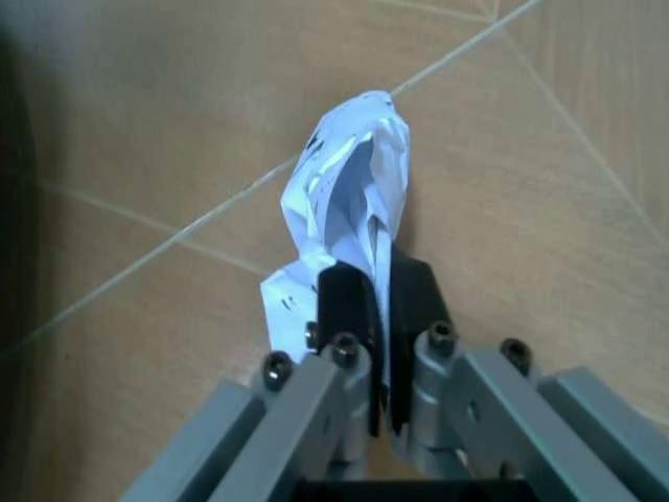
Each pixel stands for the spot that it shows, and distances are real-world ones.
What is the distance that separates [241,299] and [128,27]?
0.631 feet

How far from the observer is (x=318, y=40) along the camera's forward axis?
0.227 m

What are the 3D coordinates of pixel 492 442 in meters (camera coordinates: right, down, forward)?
(0.035, 0.030, 0.072)

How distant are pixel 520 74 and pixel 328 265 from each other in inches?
6.53

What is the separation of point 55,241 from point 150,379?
0.339ft

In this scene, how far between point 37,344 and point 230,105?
0.162m

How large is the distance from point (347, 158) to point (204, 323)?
0.403ft

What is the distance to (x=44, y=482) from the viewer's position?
7.31 inches

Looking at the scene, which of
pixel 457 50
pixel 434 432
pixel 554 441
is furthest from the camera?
pixel 457 50

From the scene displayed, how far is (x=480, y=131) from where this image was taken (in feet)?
0.658

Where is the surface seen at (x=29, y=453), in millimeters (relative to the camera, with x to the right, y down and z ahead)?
(-170, 85, 190)

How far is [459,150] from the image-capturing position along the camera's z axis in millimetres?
199

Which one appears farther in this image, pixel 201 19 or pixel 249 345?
pixel 201 19

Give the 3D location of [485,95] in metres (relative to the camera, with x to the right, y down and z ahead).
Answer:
(0.094, -0.072, 0.206)

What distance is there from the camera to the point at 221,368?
18.5cm

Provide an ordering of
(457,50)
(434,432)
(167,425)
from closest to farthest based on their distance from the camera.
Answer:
(434,432)
(167,425)
(457,50)

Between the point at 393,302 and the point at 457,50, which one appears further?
the point at 457,50

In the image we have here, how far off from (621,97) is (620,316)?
98 mm

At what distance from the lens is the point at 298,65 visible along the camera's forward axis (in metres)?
0.227

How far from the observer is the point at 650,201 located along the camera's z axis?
0.579 ft

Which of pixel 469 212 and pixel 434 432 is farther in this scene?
pixel 469 212

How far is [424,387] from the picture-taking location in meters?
0.090

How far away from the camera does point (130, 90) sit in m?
0.242
